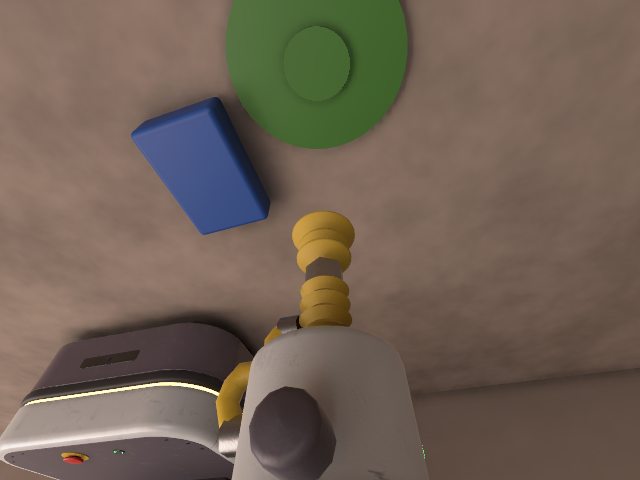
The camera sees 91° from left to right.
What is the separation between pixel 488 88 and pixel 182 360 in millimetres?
695

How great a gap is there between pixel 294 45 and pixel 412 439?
403mm

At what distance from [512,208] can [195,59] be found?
1.755ft

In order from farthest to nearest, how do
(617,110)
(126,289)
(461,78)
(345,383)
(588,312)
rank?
1. (588,312)
2. (126,289)
3. (617,110)
4. (461,78)
5. (345,383)

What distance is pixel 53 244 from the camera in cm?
58.3

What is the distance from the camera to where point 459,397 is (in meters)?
0.977

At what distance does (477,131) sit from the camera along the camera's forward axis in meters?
0.448

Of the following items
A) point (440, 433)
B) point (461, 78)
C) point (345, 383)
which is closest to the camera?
point (345, 383)

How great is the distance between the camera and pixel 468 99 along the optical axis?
0.419 meters

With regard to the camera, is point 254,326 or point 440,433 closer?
point 254,326

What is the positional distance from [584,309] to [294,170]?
74.6 centimetres

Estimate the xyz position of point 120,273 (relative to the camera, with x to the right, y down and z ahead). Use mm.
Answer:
(-406, 68, 635)

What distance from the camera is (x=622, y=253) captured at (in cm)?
60.9

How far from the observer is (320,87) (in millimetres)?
392

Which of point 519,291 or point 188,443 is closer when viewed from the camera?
point 188,443

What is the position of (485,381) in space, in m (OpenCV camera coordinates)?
(0.509, 0.435, 0.961)

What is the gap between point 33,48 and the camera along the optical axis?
14.86 inches

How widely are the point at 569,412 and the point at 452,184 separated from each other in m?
0.839

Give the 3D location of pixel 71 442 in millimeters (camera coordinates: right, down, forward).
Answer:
(-446, 363, 561)

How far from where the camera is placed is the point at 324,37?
35.7 centimetres

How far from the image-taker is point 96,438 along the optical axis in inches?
21.69

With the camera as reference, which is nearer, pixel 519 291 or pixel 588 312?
pixel 519 291

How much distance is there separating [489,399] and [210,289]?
88.7 cm
